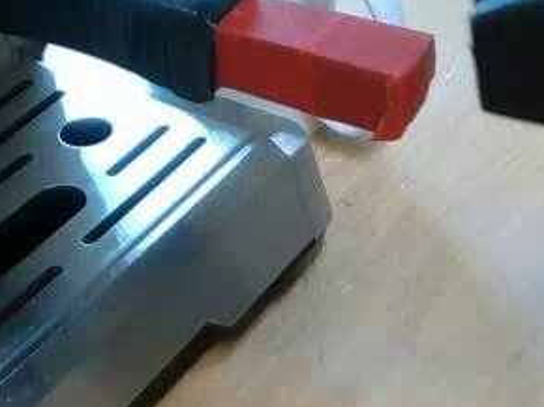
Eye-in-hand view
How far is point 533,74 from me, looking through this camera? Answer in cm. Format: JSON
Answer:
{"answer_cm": 21.4}
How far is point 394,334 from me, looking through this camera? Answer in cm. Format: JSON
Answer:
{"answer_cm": 40.5}
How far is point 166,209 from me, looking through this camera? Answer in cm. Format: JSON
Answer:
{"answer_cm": 37.4}
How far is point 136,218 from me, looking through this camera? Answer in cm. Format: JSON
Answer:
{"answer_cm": 37.0}
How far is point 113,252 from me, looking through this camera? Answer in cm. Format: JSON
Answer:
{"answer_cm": 35.8}
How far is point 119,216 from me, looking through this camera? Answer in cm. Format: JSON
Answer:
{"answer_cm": 37.5}
